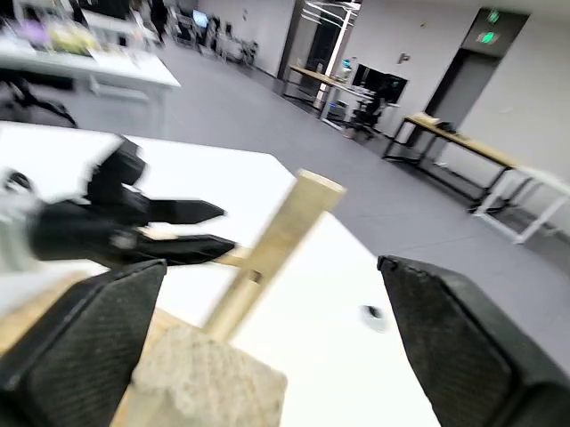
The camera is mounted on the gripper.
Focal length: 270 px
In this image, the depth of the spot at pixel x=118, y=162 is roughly 20.7 centimeters.
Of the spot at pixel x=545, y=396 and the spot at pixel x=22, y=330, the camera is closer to the spot at pixel x=545, y=396.
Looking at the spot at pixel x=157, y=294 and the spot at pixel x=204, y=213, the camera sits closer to the spot at pixel x=157, y=294.
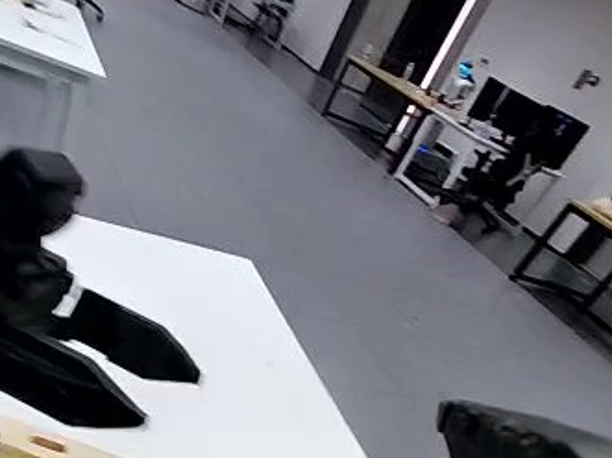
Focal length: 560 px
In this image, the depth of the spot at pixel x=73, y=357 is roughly 24.4 centimeters.
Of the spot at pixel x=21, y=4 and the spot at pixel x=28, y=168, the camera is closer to the spot at pixel x=28, y=168.
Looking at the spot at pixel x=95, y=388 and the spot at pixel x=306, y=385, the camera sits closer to the spot at pixel x=95, y=388.
